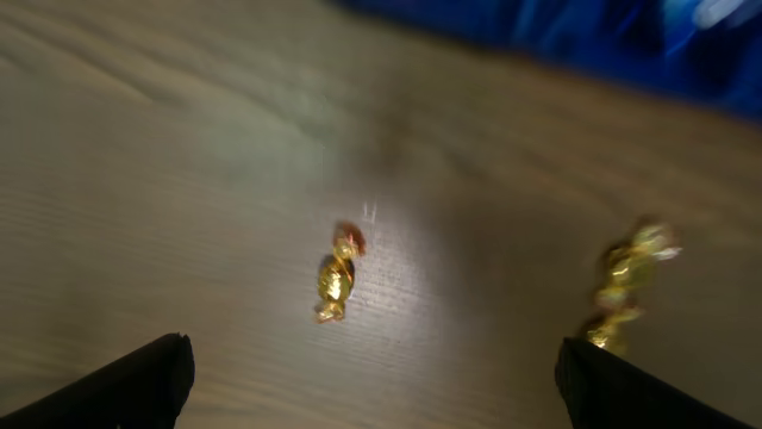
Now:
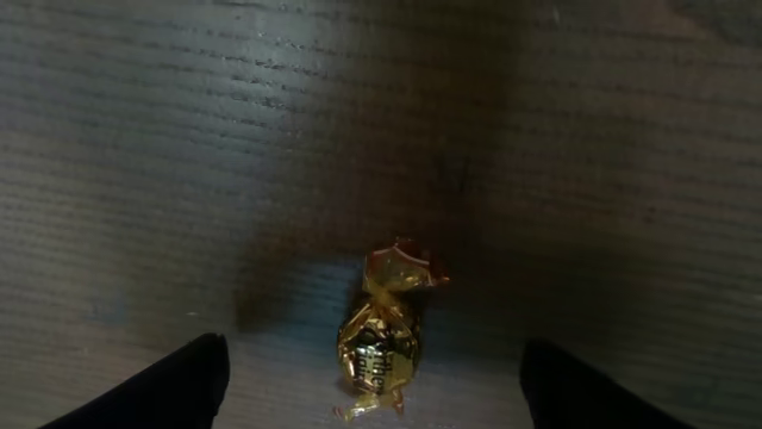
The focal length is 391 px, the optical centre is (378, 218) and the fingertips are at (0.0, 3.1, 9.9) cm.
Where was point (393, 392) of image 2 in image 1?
[343, 301]
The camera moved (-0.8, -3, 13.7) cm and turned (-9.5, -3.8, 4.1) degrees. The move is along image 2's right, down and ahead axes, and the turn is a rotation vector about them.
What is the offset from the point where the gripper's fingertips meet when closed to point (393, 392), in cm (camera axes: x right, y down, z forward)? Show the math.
Match in image 1: (343, 301)
Lens distortion: small
With the camera's turn undone = (343, 301) rotated by (9.5, 3.8, -4.1) degrees = (373, 236)
Parallax in y = 236 - 392 = -156 px
Pixels from centre = 236 - 218 = 18 px
Depth = (focal length × move down - pixels from centre × move ahead) / parallax = (391 × (-3) - 18 × 13.7) / (-156) = (-1173 - 246.6) / (-156) = -1419.6 / (-156) = 9.1 cm
Right of the camera = (x - centre x) × depth / focal length = (393 - 378) × 9.1 / 391 = 0.3 cm
Down from the camera = (y - centre y) × depth / focal length = (392 - 218) × 9.1 / 391 = 4.0 cm
Offset = (right, down, depth) - fingertips = (0.3, 4.0, 9.1) - (0.0, 3.1, 9.9) = (0.3, 0.9, -0.8) cm
Between the fingers? yes
